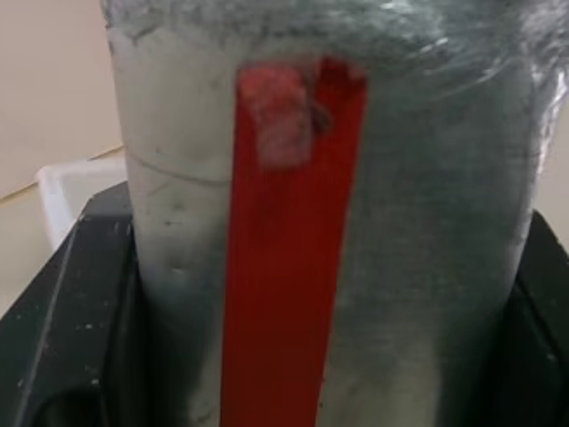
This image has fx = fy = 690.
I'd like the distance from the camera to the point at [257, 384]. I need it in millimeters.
67 mm, roughly.
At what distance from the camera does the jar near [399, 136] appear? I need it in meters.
0.057 m, roughly.
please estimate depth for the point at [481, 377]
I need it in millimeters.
The depth is 76 mm.
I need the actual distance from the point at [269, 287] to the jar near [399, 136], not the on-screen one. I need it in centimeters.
1.7 cm or so.
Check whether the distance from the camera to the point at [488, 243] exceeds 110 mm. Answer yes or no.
No
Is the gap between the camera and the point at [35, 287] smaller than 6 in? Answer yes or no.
Yes
